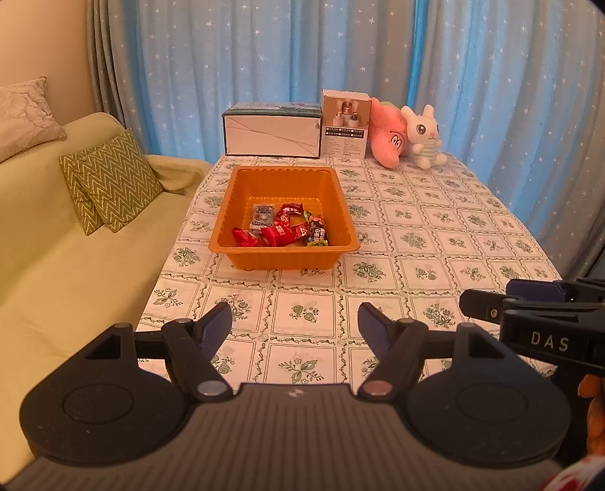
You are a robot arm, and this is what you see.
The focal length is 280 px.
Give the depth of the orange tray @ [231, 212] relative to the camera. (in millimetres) 473 mm
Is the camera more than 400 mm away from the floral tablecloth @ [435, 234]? yes
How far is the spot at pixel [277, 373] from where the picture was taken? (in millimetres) 308 mm
